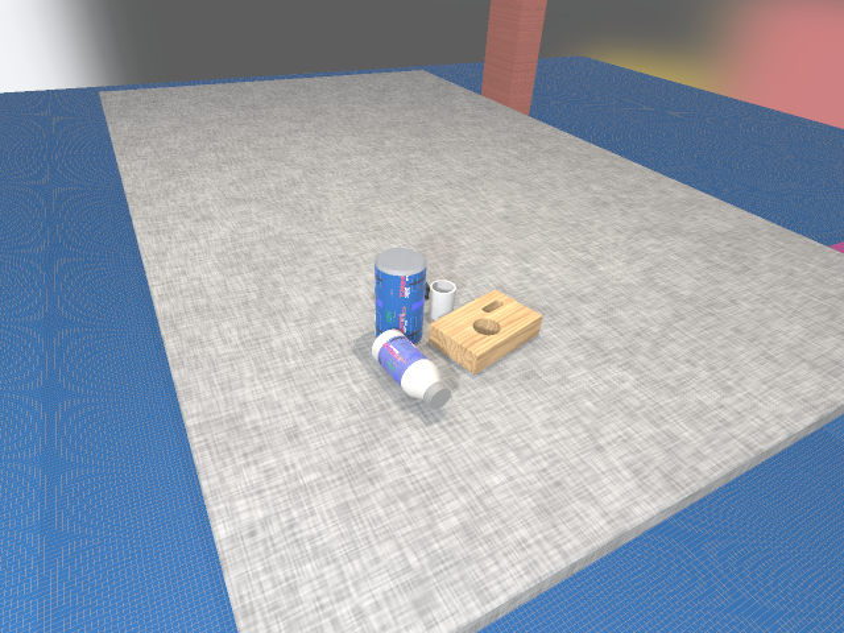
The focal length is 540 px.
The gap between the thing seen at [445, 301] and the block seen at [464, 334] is 1.8 centimeters.
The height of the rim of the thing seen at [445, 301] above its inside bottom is 4.4 centimeters.
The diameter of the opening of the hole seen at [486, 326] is 3.8 centimeters.
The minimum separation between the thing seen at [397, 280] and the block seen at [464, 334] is 1.0 centimeters.
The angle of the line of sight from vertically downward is 54°.
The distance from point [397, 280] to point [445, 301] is 12.2 centimeters.
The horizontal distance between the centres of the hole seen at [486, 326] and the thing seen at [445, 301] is 9.1 centimeters.
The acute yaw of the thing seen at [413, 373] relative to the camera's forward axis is 37°.
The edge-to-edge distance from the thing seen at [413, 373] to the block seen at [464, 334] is 4.3 centimeters.
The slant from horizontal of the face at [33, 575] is 0°.
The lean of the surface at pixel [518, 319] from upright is 89°.
